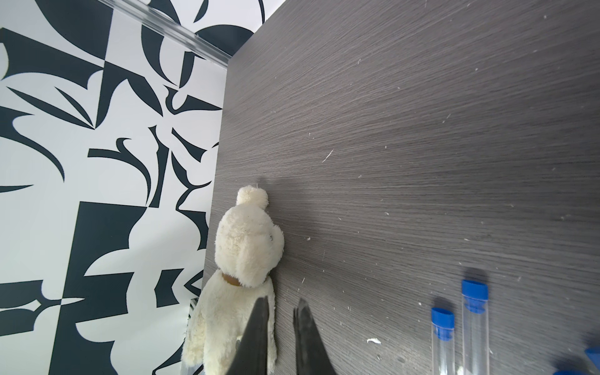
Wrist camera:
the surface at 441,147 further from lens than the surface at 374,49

No.

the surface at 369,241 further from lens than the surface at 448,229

Yes.

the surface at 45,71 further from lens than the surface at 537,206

Yes.

